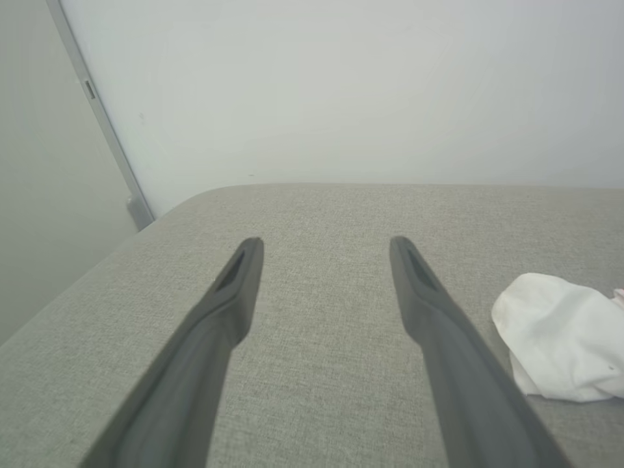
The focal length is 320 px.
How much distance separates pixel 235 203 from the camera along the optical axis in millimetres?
458

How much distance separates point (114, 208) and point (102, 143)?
157 mm

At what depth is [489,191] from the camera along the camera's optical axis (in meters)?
0.382

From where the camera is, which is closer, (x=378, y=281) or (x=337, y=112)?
(x=378, y=281)

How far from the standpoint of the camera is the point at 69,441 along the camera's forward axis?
0.207 metres

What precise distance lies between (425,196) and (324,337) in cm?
24.3

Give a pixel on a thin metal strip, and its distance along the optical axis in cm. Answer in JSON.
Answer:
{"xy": [98, 116], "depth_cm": 73.9}

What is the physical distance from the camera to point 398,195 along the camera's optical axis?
40.0 cm

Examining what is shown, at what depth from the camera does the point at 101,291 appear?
1.102 ft

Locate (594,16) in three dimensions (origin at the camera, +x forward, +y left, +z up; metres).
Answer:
(0.394, -0.405, 0.314)

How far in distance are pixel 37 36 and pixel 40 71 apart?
65 mm

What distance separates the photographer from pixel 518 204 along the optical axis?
1.109 ft

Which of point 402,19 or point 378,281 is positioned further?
point 402,19

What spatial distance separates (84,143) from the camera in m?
0.714

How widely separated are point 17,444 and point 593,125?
2.537 feet

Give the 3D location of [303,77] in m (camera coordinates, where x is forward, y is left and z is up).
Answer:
(0.577, 0.017, 0.290)

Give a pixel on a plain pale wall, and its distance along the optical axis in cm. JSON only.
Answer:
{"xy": [391, 84], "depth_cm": 53.5}

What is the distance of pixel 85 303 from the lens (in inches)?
12.80
